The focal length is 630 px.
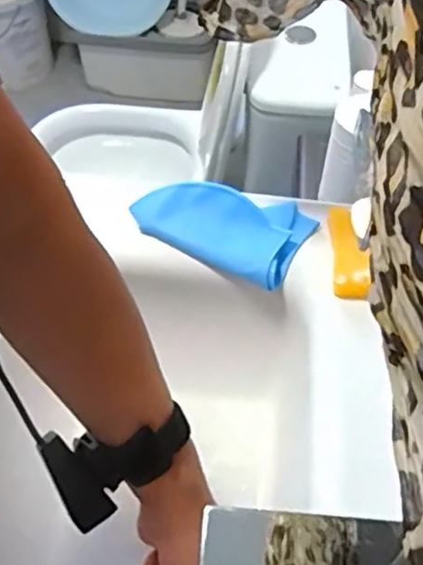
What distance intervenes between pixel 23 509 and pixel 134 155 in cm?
102.2

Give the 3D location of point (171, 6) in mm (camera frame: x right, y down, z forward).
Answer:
(-124, -853, 1905)

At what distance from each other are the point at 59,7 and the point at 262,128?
42.88 inches

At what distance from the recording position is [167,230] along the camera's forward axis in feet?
2.271

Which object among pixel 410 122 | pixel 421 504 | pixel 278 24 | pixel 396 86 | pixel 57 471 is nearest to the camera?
pixel 410 122

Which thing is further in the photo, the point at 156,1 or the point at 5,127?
the point at 156,1

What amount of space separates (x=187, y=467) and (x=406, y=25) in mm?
327

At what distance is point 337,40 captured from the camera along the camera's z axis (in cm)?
108.6

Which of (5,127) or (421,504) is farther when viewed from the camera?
(5,127)

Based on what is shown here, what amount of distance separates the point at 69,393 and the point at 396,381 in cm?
22.1

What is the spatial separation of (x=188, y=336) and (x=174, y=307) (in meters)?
0.035

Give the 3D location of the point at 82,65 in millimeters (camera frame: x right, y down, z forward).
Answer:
(-409, -689, 1976)

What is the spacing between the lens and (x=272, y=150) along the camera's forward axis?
1037 millimetres

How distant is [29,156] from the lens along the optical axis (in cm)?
37.7

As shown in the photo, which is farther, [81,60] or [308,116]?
[81,60]

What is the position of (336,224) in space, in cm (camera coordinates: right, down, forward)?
(13.9, -6.5, 70.0)

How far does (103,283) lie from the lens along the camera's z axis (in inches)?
16.14

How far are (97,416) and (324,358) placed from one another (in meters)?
0.285

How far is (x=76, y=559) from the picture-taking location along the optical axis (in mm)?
627

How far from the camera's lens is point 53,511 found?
63.8 centimetres

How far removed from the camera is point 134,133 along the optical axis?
151.7 centimetres

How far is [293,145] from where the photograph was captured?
100.3cm

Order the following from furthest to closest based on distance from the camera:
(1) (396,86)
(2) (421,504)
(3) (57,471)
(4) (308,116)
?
(4) (308,116)
(3) (57,471)
(2) (421,504)
(1) (396,86)
